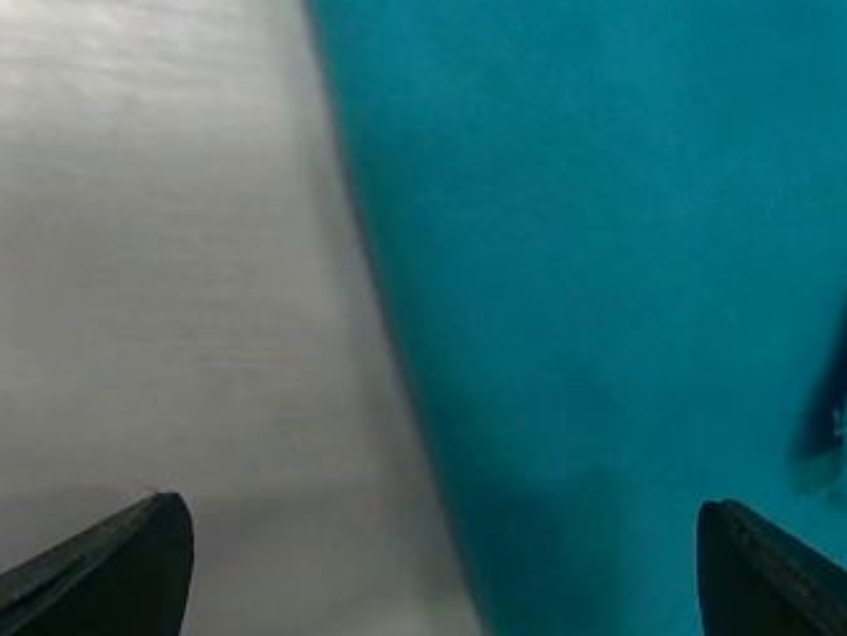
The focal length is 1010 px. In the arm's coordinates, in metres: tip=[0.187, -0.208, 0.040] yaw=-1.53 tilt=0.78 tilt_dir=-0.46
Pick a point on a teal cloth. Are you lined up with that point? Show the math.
Teal cloth: pixel (776, 108)
Going straight down, the gripper lands at: (391, 476)
Gap right in the picture ≈ 0.071 m
Gap up in the picture ≈ 0.062 m
Picture right, in the arm's axes = (cos(yaw), sin(yaw)) = (cos(-1.53), sin(-1.53)) = (0.041, -0.999)
Picture up, in the arm's axes = (-sin(yaw), cos(yaw)) = (0.999, 0.041)
Move = gap right · picture right + gap up · picture up = 0.071 · (0.041, -0.999) + 0.062 · (0.999, 0.041) = (0.065, -0.068) m
Target = tip + move = (0.187, -0.208) + (0.065, -0.068) = (0.252, -0.276) m
Distance to move = √(0.065² + (-0.068)²) = 0.094 m
Lined up (within 0.02 m)? 0.094 ≥ 0.02, so no
